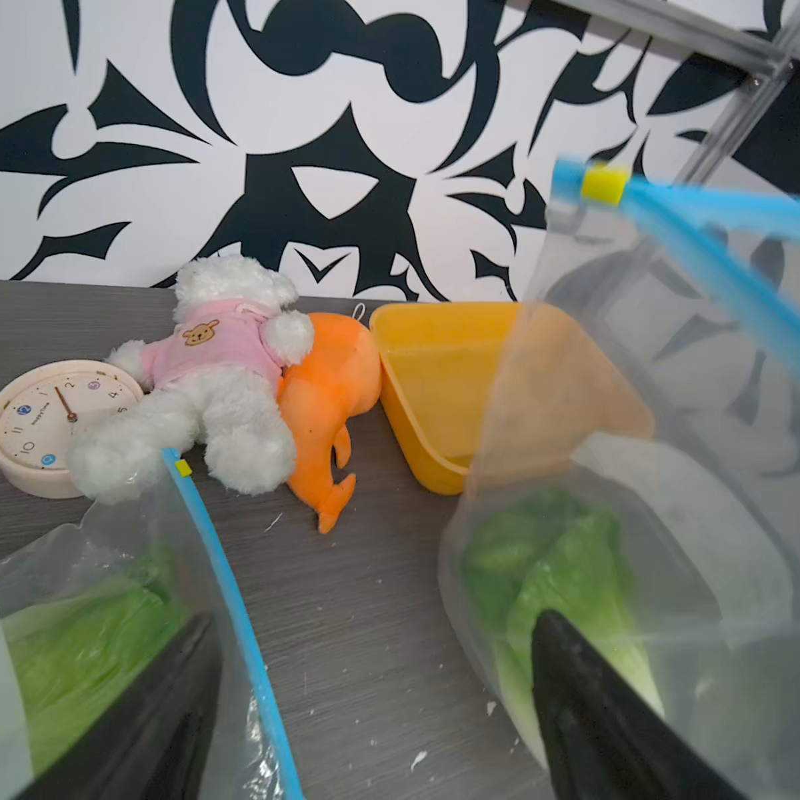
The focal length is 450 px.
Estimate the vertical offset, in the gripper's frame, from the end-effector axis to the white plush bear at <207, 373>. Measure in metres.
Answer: For the arm to point straight at the white plush bear at <207, 373>, its up/down shift in the tool frame is 0.09 m down.
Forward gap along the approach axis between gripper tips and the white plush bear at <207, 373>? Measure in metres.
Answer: In the gripper's forward direction, the gap from the tips to the white plush bear at <207, 373> measures 0.31 m.
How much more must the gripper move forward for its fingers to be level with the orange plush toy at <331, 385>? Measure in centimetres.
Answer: The forward offset of the orange plush toy at <331, 385> from the gripper's fingertips along the tool axis is 35 cm.
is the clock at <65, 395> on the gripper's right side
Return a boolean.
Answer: False
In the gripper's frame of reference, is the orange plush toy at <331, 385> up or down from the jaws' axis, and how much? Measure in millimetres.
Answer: For the arm to point straight at the orange plush toy at <331, 385>, its up/down shift in the gripper frame is 118 mm down.
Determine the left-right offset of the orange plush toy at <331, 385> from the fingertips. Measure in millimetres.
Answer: The side-to-side move that centers the gripper on the orange plush toy at <331, 385> is 37 mm to the left.
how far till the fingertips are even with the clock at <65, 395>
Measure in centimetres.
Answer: The remaining forward travel before the fingers are even with the clock at <65, 395> is 31 cm.
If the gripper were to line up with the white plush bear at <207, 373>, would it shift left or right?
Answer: The side of the gripper that the white plush bear at <207, 373> is on is the left.
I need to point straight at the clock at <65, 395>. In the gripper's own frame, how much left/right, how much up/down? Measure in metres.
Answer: Aligning the claw with the clock at <65, 395> in the gripper's own frame takes 0.28 m to the left and 0.11 m down.
